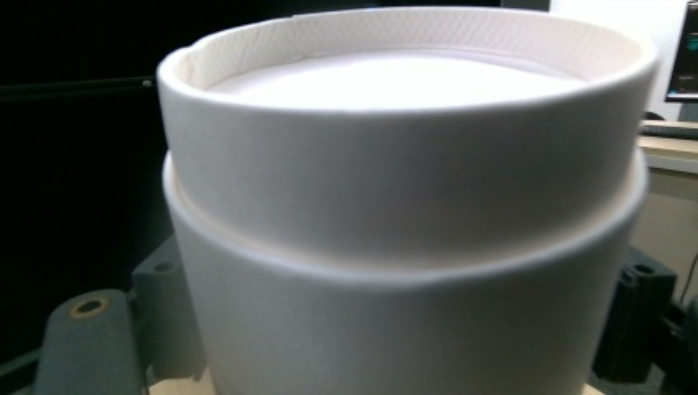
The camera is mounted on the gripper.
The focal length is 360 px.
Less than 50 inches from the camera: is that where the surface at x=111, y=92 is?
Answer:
Yes
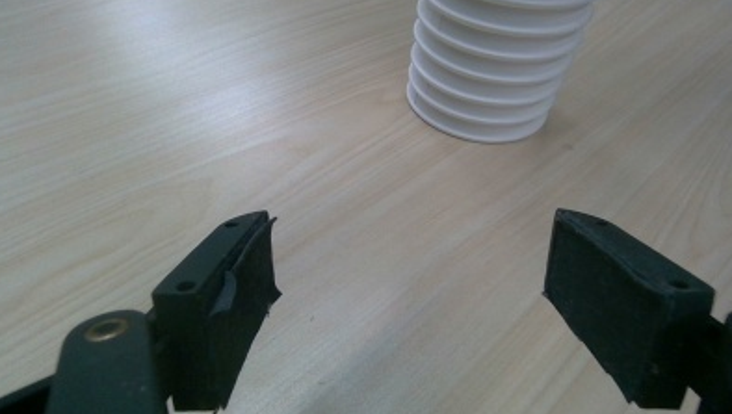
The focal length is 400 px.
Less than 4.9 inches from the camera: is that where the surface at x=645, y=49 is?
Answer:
No
